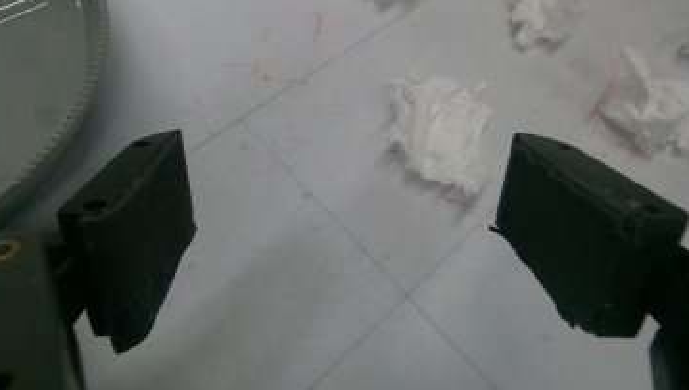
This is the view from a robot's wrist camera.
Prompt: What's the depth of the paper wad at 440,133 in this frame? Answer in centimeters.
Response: Approx. 16.7 centimeters.

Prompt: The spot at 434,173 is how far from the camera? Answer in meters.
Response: Approx. 0.159 meters.

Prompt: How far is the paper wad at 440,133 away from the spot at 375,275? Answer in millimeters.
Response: Approx. 64 millimeters.

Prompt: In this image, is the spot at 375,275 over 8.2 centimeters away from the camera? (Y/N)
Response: Y.

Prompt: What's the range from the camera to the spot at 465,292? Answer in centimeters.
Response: Approx. 14.3 centimeters.

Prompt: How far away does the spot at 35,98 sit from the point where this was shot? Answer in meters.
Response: Approx. 0.155 meters.

